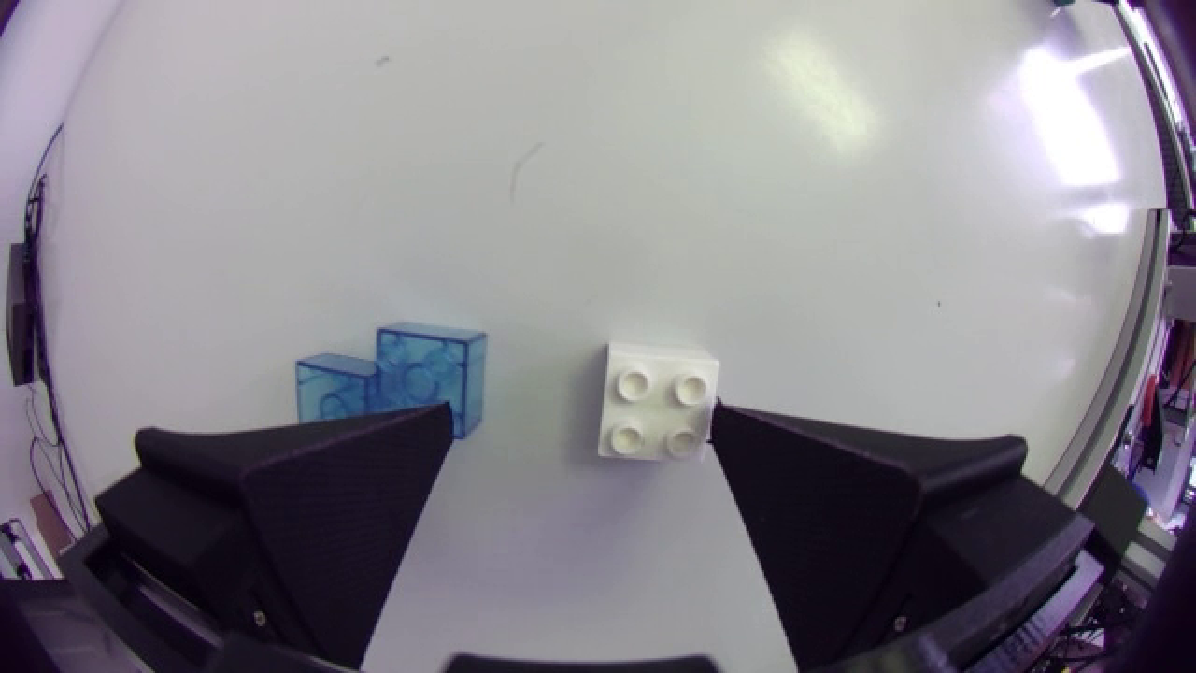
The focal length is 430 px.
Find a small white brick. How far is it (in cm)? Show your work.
Location: (658, 400)
Edges: (653, 458), (664, 348)
Size in the image = sqrt((664 - 653)**2 + (458 - 348)**2) = 111 px
True size ~ 3.4 cm
Depth = focal length * true size / size in the image = 430 * 3.4 / 111 = 13.2 cm
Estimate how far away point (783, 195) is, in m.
0.13
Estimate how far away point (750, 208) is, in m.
0.13
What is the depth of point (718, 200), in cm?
12.8
